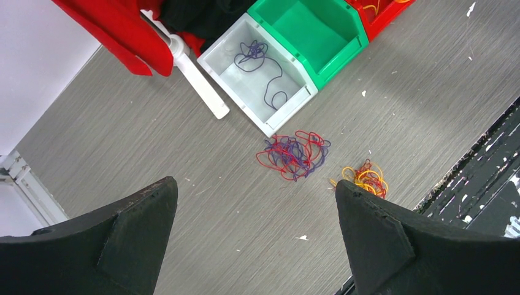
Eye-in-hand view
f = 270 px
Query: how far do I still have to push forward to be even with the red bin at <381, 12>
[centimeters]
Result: Roughly 37.9 cm.
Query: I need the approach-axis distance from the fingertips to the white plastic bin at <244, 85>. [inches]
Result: 13.6 in along the approach axis.
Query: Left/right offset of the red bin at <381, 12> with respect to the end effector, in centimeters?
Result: Around 20.8 cm right.
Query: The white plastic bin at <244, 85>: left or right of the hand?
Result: For the white plastic bin at <244, 85>, it's left.
